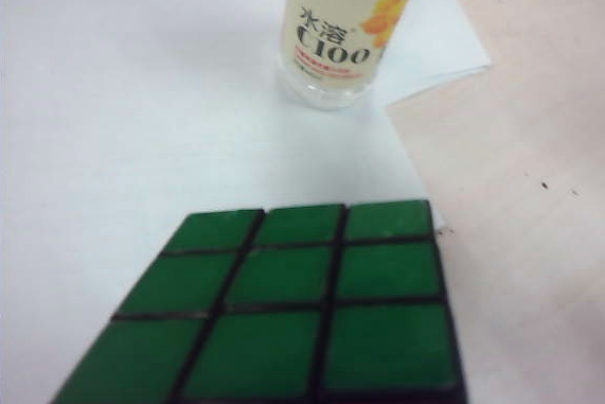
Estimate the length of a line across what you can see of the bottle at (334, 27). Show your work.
Physical span ~ 5.9 cm
Endpoints: (284, 21), (391, 34)
Span in pixels = sqrt((391 - 284)**2 + (34 - 21)**2) = 108 px
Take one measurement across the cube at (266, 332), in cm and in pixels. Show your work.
Physical span ~ 5.6 cm
Endpoints: (103, 332), (454, 332)
Span in pixels = 454 - 103 = 351 px
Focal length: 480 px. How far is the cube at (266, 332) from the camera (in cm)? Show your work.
Distance from the camera = focal length * physical span / span in pixels = 480 * 5.6 / 351 = 7.7 cm
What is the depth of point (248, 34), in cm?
31.7
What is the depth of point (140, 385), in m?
0.067
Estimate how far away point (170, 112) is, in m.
0.285
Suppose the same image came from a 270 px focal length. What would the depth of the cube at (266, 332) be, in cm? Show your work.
Distance from the camera = focal length * physical span / span in pixels = 270 * 5.6 / 351 = 4.3 cm
